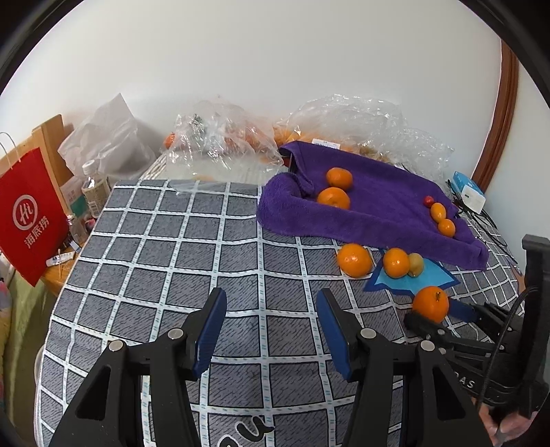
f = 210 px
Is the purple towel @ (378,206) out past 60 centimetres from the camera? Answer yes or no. no
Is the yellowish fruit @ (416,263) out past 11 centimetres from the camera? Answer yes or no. yes
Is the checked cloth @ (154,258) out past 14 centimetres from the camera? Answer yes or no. yes
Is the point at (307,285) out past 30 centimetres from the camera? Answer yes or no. no
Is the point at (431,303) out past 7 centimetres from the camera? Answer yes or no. yes
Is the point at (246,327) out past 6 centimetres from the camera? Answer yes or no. yes
